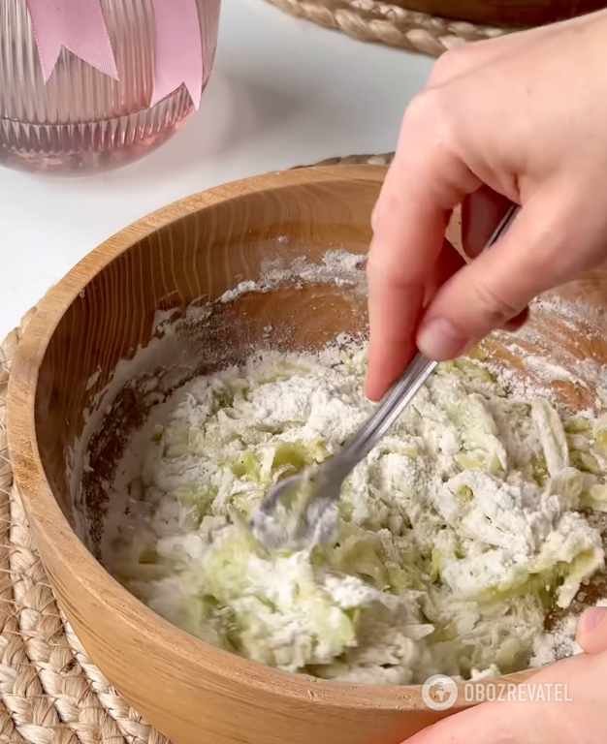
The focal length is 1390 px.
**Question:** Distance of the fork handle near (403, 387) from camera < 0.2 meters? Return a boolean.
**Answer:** False

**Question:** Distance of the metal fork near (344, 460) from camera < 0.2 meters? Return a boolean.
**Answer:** False

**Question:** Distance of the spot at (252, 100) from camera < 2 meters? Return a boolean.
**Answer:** True

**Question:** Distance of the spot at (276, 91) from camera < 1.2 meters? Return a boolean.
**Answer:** True

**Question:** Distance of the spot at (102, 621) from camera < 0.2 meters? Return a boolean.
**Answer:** False

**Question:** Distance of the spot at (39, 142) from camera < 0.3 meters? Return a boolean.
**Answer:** False

